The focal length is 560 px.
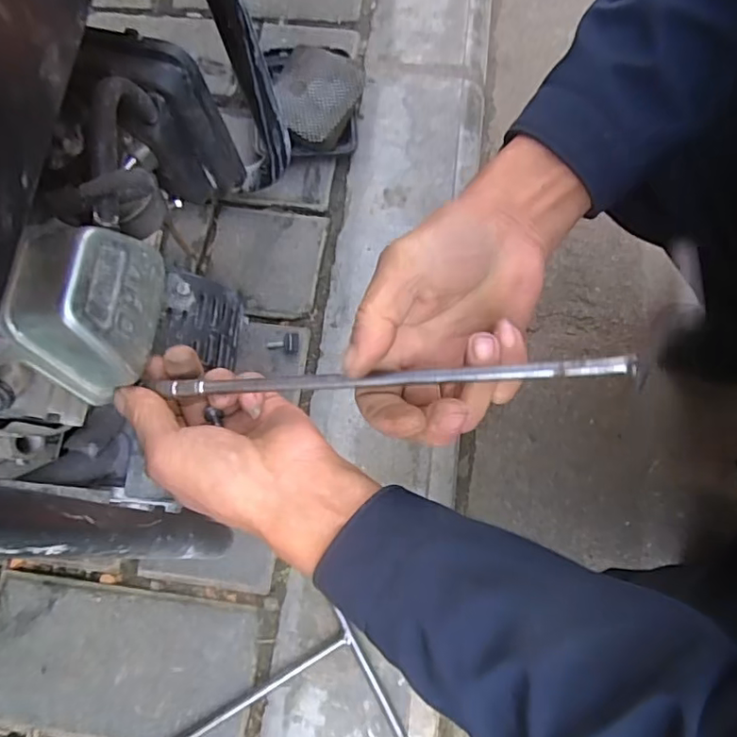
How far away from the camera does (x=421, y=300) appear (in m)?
0.288

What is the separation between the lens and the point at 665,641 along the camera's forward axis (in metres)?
0.235

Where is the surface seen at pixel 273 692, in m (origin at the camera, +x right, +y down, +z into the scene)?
(-0.077, 0.262, 0.455)

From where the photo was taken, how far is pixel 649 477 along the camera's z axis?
65.1cm

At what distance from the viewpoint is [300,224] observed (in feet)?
1.950

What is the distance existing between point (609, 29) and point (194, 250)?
428mm

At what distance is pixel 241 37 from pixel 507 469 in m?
0.503

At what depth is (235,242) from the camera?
593 millimetres

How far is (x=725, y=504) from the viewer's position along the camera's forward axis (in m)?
0.626

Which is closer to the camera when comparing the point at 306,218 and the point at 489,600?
the point at 489,600

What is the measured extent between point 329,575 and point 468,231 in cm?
18.2

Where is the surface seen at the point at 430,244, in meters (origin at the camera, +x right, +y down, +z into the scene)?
(0.030, -0.060, 0.271)

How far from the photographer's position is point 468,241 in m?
0.280

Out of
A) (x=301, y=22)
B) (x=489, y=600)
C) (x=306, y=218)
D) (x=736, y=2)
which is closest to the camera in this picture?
(x=489, y=600)

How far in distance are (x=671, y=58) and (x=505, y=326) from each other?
0.545ft

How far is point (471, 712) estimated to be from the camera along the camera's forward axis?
0.781 ft

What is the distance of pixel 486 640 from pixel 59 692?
0.409 meters

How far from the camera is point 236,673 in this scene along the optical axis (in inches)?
18.29

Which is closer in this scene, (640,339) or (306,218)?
(306,218)

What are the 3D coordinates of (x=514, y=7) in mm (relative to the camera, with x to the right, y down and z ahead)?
(240, -590, 915)

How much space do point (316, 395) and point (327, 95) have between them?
0.314 meters

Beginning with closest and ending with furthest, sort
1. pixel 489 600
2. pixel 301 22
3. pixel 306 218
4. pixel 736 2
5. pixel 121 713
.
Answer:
pixel 489 600 < pixel 736 2 < pixel 121 713 < pixel 306 218 < pixel 301 22

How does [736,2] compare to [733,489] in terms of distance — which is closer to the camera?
[736,2]
